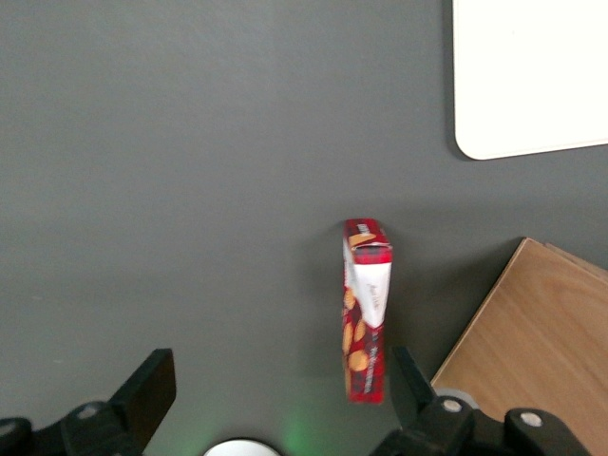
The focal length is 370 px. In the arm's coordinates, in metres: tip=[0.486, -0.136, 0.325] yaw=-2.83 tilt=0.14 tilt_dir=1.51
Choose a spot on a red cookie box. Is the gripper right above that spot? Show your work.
Red cookie box: at (366, 309)
Where the gripper would land: (308, 200)
Error right in the image ≈ 0.067 m
Error up in the image ≈ -0.102 m
Image right, in the arm's axes = (cos(yaw), sin(yaw)) = (cos(-2.83), sin(-2.83)) = (-0.952, -0.307)
Image up, in the arm's axes = (-sin(yaw), cos(yaw)) = (0.307, -0.952)
Move = error right · image right + error up · image up = 0.067 · (-0.952, -0.307) + (-0.102) · (0.307, -0.952) = (-0.095, 0.077) m
Goal = tip + move = (0.486, -0.136) + (-0.095, 0.077) = (0.391, -0.059) m
Distance to move = √((-0.095)² + 0.077²) = 0.122 m
Lined up (within 0.02 m)? 0.122 ≥ 0.02, so no
